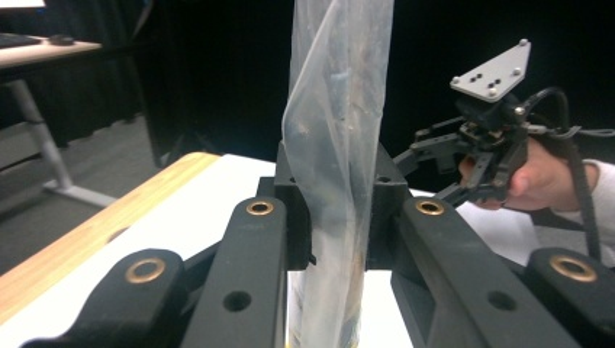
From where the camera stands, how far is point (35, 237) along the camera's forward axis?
133.7 cm

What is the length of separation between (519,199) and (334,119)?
0.348 meters

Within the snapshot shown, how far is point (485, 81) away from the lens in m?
0.294

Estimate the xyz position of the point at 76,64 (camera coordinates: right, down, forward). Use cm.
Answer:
(-79.6, -37.8, 107.3)

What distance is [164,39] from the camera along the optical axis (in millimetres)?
1251

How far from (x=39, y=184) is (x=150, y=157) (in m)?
0.564

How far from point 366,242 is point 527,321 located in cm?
4.3

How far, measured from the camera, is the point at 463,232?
2.69 inches

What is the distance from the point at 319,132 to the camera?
81 mm

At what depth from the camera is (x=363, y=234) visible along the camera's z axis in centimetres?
8.5

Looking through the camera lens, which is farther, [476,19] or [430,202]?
[476,19]

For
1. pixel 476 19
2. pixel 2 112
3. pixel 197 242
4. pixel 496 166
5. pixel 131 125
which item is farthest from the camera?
pixel 131 125

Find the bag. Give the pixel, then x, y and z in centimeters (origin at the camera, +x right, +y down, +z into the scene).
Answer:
[341,145], at (0.9, -0.7, 7.9)

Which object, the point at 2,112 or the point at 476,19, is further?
the point at 2,112

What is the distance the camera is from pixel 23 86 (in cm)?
135.4

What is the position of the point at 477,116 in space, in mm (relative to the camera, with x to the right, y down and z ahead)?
(162, -55, 297)

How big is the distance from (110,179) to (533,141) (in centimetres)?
193.3

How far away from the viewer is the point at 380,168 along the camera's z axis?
9.2cm
